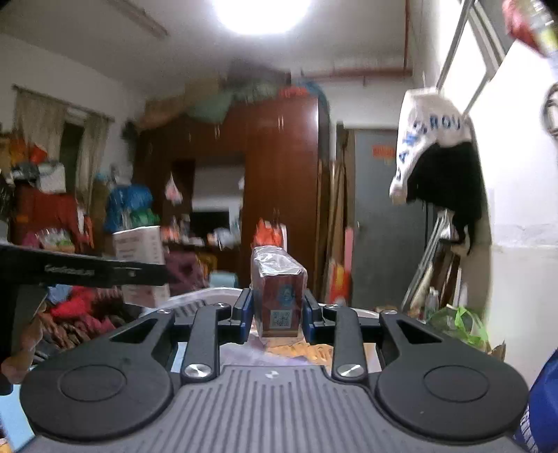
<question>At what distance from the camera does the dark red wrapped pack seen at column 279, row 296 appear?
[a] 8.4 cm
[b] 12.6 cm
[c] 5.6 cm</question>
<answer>b</answer>
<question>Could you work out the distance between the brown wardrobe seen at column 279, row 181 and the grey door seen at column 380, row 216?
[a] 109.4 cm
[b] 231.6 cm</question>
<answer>a</answer>
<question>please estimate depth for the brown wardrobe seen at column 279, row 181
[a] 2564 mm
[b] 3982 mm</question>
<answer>a</answer>
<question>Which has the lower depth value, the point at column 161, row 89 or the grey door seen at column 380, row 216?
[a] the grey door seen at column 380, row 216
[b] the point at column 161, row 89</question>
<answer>a</answer>
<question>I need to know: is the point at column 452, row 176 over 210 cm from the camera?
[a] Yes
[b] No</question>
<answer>b</answer>
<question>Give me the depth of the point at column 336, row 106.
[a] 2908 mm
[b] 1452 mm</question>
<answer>a</answer>
